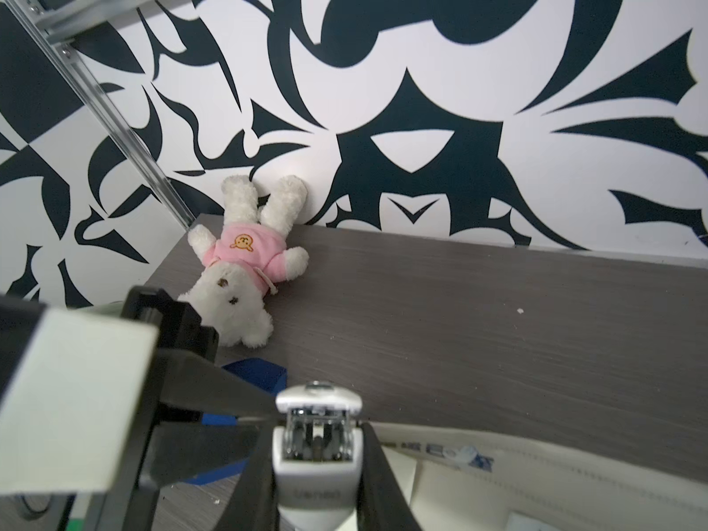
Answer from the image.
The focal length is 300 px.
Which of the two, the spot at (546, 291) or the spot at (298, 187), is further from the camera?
spot at (298, 187)
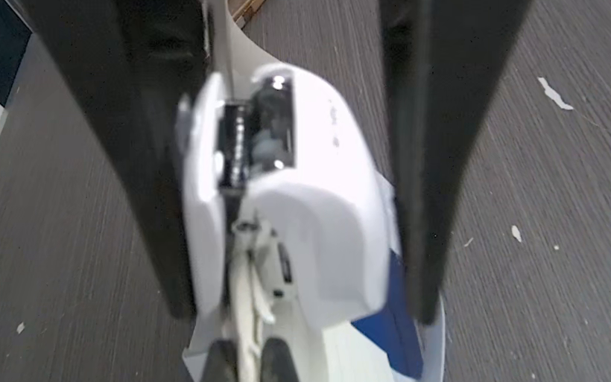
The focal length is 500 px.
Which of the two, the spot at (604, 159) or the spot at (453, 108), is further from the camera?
spot at (604, 159)
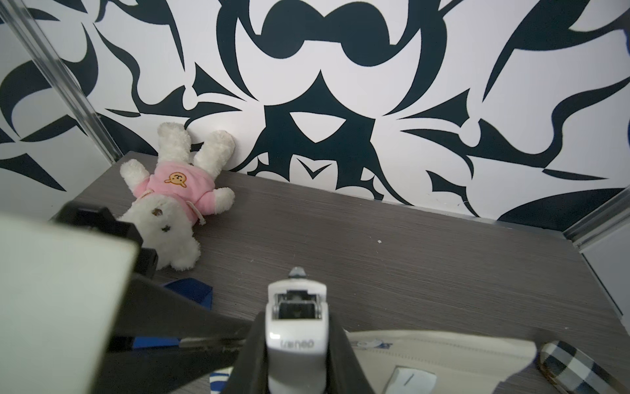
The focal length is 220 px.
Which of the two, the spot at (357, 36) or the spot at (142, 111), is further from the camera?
spot at (142, 111)
